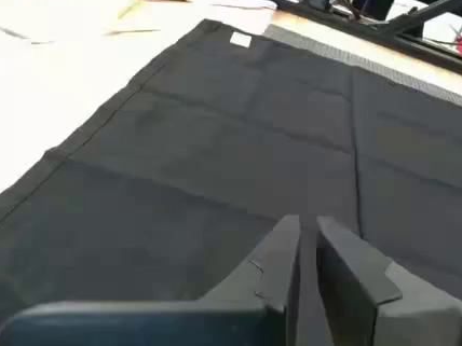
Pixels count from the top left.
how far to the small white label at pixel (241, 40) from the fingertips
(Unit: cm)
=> About 39.9 centimeters.
